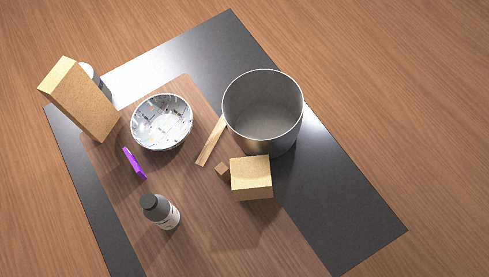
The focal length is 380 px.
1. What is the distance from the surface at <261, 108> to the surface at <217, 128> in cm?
~11.3 centimetres
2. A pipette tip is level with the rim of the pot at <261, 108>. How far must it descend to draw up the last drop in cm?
~11.6 centimetres
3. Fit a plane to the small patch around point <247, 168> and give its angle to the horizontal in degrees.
~0 degrees
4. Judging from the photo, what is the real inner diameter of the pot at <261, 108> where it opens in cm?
~16.1 centimetres
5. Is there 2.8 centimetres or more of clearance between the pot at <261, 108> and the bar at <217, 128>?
no
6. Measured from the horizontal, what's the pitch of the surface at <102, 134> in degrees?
~90 degrees
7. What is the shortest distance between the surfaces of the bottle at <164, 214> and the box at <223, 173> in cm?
~11.0 centimetres
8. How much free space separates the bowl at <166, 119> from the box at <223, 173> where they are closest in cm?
~10.6 centimetres
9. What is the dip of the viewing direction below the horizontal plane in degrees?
~64 degrees
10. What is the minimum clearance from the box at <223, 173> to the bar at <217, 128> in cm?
~4.1 centimetres
